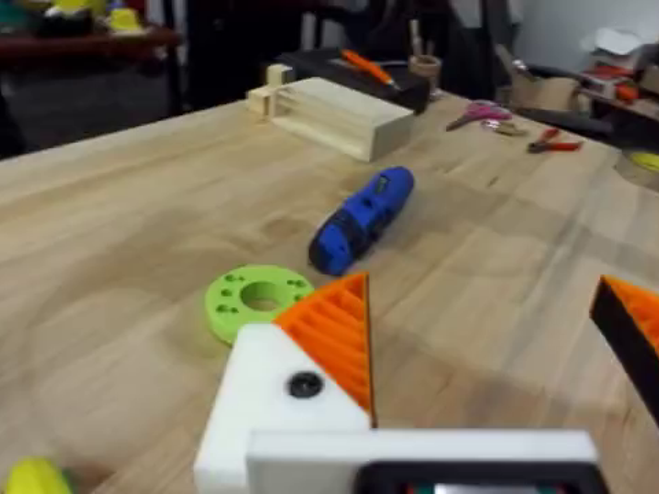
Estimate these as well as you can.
The point at <521, 176> is how far from the camera? Round it.
0.71 metres
How much distance lies between the point at <172, 243> and the point at <150, 432>, point to point? Round it.
0.21 metres
For the point at <600, 181> and the point at <150, 432>, which is farther from the camera?
the point at <600, 181>
What depth does the camera see the point at <607, 25> at? Round it.
2.22 metres
Compare the depth of the point at <172, 243> and the point at <6, 454>. Which is farther?
the point at <172, 243>
Checking: how far is the point at <378, 117> from my camera right now? Round it.
0.69 metres
Taking depth into account, what's the distance between the point at <521, 176> and the point at <600, 181>? Round it.
0.13 metres
how far is it the point at <607, 25> to the point at <378, 117>
Round it.
2.12 metres
